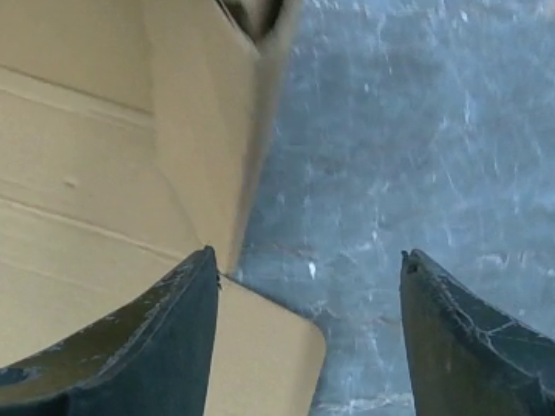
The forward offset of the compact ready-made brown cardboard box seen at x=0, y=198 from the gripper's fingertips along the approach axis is 84 millimetres.
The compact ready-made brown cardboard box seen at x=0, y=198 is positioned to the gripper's left.
